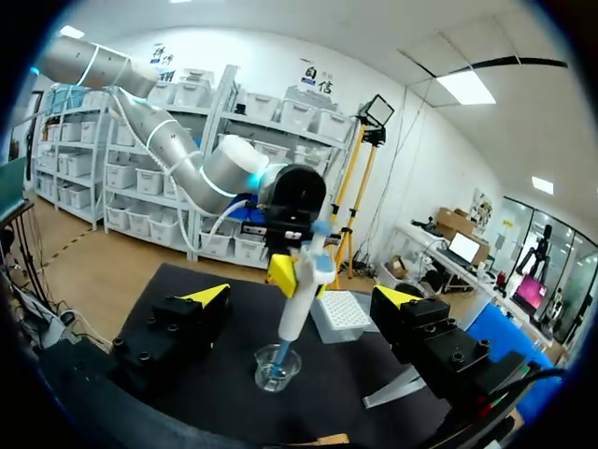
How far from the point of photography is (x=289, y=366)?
0.770 ft

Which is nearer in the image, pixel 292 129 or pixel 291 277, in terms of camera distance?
pixel 291 277

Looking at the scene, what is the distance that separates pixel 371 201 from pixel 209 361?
7.981 feet

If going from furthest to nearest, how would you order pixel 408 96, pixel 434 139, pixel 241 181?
pixel 434 139
pixel 408 96
pixel 241 181

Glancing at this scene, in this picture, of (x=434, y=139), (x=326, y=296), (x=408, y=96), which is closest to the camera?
(x=326, y=296)

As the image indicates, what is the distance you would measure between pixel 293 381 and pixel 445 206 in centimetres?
350.1

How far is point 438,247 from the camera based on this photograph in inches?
66.85

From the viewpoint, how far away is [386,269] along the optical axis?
2.21 m

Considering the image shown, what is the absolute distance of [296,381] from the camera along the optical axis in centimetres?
27.2

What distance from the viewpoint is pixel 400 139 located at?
7.312 ft

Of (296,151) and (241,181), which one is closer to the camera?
(241,181)

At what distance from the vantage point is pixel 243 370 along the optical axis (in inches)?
10.40

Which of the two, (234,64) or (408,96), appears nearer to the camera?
(234,64)

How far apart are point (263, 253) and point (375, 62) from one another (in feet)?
8.34

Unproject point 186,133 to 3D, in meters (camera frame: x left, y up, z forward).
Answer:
(0.260, 0.191, 0.354)

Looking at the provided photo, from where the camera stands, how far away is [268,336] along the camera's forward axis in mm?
366

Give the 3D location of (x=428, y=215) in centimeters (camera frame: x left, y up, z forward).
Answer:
(-200.5, 5.4, 270.1)

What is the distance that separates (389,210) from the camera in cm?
251.2

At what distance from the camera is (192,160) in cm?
34.6

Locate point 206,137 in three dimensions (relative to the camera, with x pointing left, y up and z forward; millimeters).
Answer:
(784, 662, 1361)

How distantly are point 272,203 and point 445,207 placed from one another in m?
3.52

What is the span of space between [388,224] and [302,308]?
2676 millimetres

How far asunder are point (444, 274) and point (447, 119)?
2.48 m
